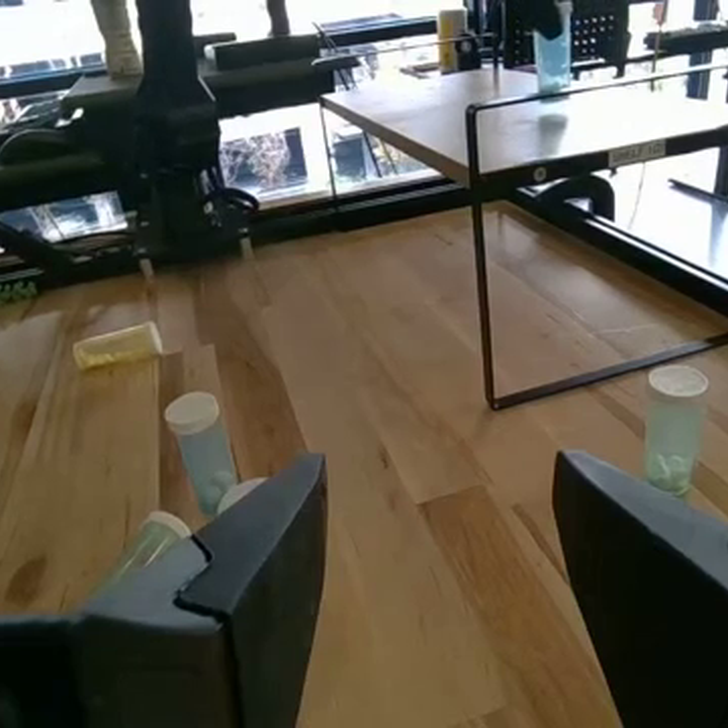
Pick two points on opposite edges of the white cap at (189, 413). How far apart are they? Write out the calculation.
True size ≈ 2.7 cm
Opposite edges: (168, 424), (217, 400)
Apparent size = √((217 − 168)² + (424 − 400)²) = 55 px
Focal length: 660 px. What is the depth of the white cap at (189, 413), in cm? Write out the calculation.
Distance from the camera = focal length × true size ÷ apparent size = 660 × 2.7 ÷ 55 = 32.4 cm
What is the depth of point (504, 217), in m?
0.73
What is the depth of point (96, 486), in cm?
38.6
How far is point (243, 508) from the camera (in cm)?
8.2
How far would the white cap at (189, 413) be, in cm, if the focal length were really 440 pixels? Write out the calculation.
Distance from the camera = focal length × true size ÷ apparent size = 440 × 2.7 ÷ 55 = 21.6 cm
